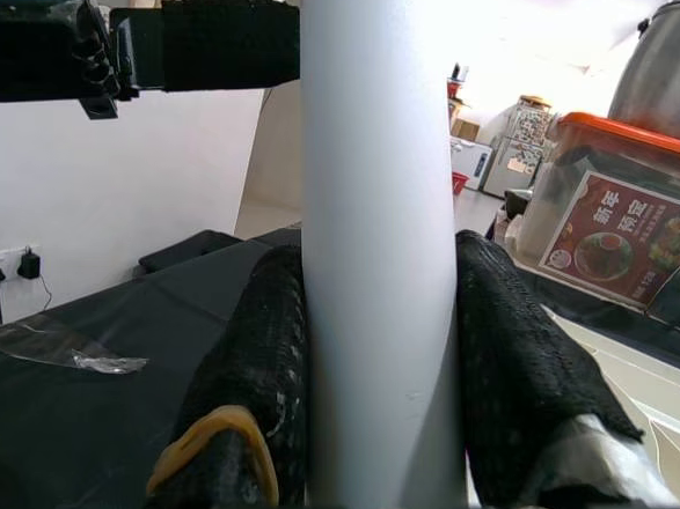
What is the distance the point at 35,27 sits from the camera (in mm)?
86

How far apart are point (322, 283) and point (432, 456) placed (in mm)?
31

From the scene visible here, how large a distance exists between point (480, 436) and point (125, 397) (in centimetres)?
30.0

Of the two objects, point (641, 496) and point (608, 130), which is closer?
point (641, 496)

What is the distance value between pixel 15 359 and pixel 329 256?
1.082 ft

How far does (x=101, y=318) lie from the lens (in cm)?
38.0

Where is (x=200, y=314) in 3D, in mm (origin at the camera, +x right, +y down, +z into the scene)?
(-130, 56, 431)

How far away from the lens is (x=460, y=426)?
0.072m

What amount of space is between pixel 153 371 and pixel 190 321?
8.2 centimetres

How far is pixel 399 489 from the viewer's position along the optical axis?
0.224 feet

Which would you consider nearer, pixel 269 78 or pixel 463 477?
pixel 463 477

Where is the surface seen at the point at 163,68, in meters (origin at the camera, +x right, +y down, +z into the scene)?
(-0.055, -0.058, 0.143)

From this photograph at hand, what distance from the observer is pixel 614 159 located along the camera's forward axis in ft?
2.743

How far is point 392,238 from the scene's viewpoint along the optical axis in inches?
2.88

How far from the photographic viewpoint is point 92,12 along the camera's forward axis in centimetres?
9.0

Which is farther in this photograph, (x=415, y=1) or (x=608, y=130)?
(x=608, y=130)

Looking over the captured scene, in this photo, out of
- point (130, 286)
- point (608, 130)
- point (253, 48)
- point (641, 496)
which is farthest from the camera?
point (608, 130)

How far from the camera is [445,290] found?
75mm

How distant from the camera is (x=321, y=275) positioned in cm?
7.6

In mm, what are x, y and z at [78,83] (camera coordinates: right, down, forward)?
(-60, -39, 104)

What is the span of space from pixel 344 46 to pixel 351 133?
1.5 cm

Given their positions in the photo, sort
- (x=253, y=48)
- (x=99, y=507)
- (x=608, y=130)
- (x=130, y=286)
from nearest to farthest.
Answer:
(x=253, y=48) < (x=99, y=507) < (x=130, y=286) < (x=608, y=130)
